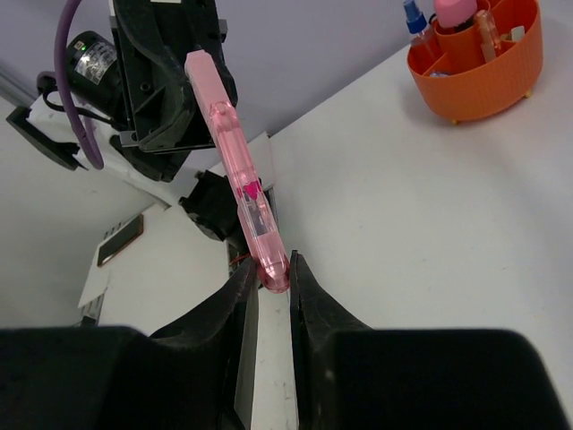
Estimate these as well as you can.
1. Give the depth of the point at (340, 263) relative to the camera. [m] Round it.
0.48 meters
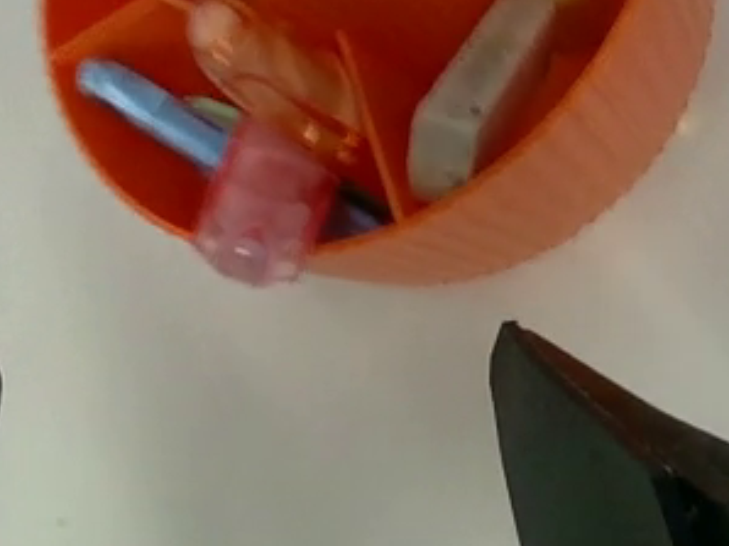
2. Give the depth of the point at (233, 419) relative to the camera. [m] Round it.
0.30 meters
